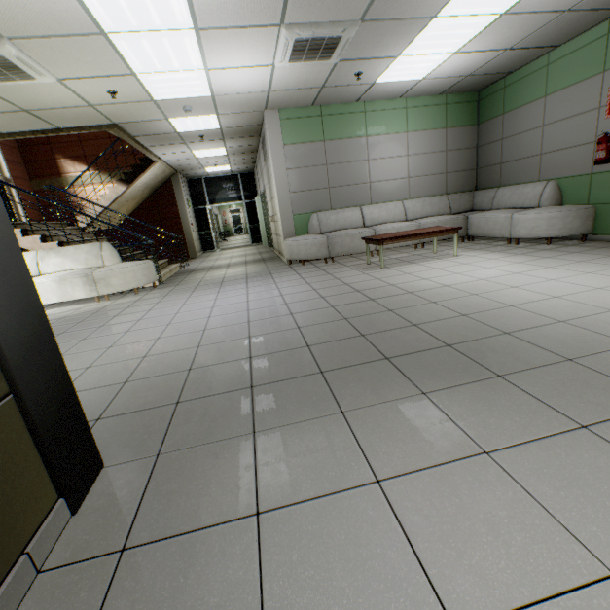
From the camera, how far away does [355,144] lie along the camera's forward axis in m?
7.14

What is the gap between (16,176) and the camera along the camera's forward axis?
1041 cm

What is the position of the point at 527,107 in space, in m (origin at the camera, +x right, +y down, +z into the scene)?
(4.43, -3.93, 6.24)

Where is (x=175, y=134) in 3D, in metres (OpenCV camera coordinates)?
(-3.07, -4.03, 7.42)

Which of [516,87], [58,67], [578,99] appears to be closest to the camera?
[58,67]

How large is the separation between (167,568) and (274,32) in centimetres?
515

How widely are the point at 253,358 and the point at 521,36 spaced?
6.43 metres

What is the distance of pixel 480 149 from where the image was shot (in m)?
7.62

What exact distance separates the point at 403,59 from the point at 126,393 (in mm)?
6202

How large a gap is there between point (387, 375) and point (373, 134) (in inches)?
266

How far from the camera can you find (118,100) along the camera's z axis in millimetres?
5191

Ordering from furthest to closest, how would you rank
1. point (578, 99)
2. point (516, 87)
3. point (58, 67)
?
point (516, 87), point (578, 99), point (58, 67)

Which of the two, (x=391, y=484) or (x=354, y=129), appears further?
(x=354, y=129)

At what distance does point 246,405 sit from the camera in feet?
6.40

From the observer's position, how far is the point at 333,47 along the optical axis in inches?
170

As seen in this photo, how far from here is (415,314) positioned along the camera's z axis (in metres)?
3.10

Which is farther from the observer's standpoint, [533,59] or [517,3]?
[533,59]

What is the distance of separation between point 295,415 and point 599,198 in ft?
21.6

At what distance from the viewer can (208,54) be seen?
4199 mm

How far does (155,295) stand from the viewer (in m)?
5.94

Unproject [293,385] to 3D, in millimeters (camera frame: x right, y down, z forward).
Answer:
(-80, 549, 2103)

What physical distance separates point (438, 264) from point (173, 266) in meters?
7.06

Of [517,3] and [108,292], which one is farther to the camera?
[108,292]
